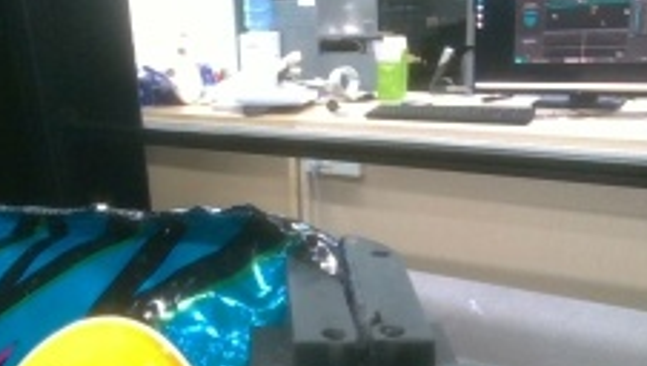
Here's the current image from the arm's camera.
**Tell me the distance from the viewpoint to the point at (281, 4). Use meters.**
About 4.590m.

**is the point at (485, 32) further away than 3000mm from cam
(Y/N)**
N.

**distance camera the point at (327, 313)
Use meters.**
0.087m.

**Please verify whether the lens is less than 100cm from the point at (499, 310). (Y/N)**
N.

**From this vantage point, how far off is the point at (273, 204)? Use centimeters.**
It's roughly 190.1cm from the lens.

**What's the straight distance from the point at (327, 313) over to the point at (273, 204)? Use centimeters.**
That's roughly 182.2cm.

